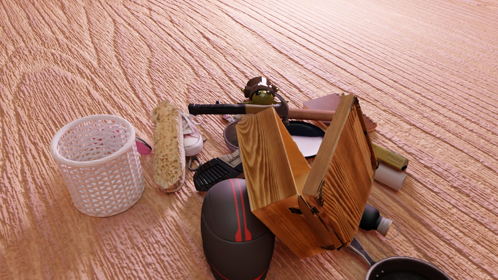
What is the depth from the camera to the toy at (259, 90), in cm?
127.8
